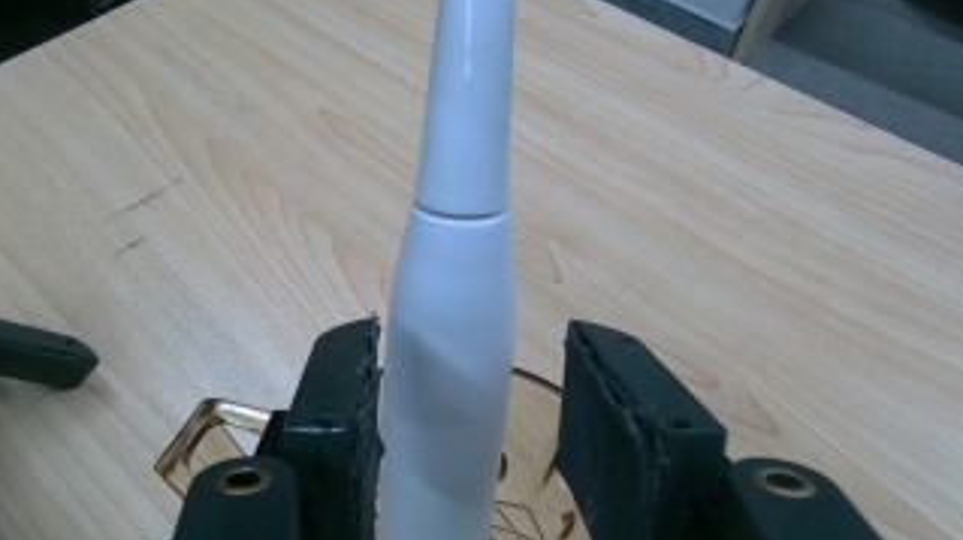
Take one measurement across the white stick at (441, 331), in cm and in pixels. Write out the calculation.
Actual span ≈ 1.8 cm
Edge pixels: (387, 328), (510, 335)
Span in the image = √((510 − 387)² + (335 − 328)²) = 123 px
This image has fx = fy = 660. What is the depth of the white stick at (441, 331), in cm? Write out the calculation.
Distance from the camera = focal length × actual span / span in the image = 660 × 1.8 / 123 = 9.7 cm
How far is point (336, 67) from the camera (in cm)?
35.3
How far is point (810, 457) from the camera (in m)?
0.231
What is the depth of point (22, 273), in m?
0.281
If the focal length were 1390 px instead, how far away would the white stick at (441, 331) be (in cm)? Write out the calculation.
Distance from the camera = focal length × actual span / span in the image = 1390 × 1.8 / 123 = 20.3 cm
